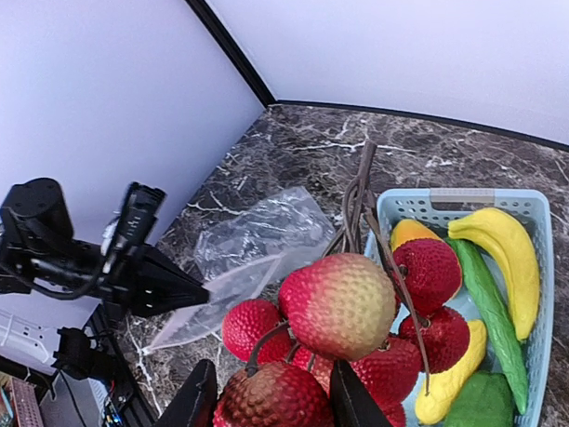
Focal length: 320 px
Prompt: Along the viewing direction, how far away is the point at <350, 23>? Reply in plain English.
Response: About 48.9cm from the camera.

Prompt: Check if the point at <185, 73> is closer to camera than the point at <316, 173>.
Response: No.

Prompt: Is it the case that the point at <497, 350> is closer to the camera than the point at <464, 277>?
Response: Yes.

